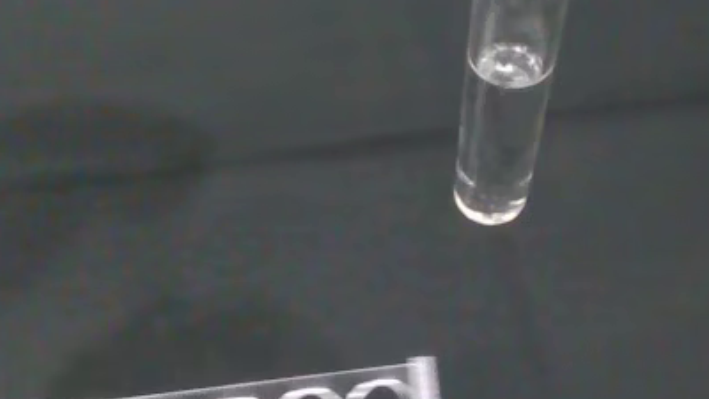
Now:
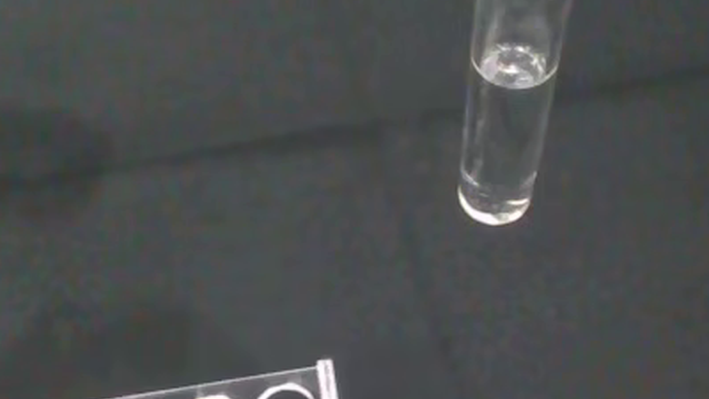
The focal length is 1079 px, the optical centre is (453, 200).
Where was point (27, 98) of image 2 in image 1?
[131, 96]
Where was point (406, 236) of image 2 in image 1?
[498, 239]
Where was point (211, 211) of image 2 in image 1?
[306, 210]
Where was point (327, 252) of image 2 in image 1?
[419, 252]
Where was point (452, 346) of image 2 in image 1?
[543, 350]
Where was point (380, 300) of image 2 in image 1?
[471, 301]
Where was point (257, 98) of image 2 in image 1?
[352, 99]
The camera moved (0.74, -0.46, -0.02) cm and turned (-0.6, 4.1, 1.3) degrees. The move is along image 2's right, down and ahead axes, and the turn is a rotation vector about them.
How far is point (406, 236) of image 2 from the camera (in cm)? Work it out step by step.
Same point in image 1: (498, 239)
Lens distortion: small
With the camera's turn undone = (498, 239) rotated by (0.6, -4.1, -1.3) degrees = (422, 228)
Disparity in x = 422 - 406 = 16 px
Pixels from centre = 422 - 453 = -31 px
Depth = (focal length * move right - pixels from centre * move ahead) / disparity = (1079 * 0.74 - (-31) * (-0.02)) / 16 = (798.46 - 0.62) / 16 = 797.84 / 16 = 49.9 cm
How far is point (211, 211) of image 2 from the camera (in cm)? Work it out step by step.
Same point in image 1: (306, 210)
Lens distortion: small
With the camera's turn undone = (306, 210) rotated by (0.6, -4.1, -1.3) degrees = (227, 203)
Disparity in x = 227 - 211 = 16 px
Pixels from centre = 227 - 453 = -226 px
Depth = (focal length * move right - pixels from centre * move ahead) / disparity = (1079 * 0.74 - (-226) * (-0.02)) / 16 = (798.46 - 4.52) / 16 = 793.94 / 16 = 49.6 cm
